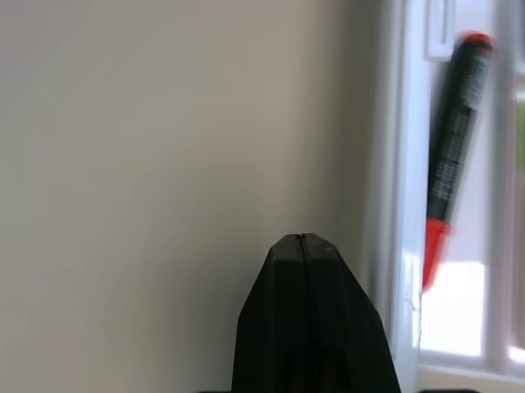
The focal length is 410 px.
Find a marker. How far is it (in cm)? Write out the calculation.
Pixel: (469, 62)
Edges: (429, 156), (462, 163)
Apparent size = √((462 − 429)² + (163 − 156)²) = 34 px
Real size ≈ 1.5 cm
Distance from the camera = focal length × real size / apparent size = 410 × 1.5 / 34 = 18.1 cm
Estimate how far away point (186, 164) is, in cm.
21.7
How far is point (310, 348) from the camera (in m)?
0.073
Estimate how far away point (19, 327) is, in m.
0.213
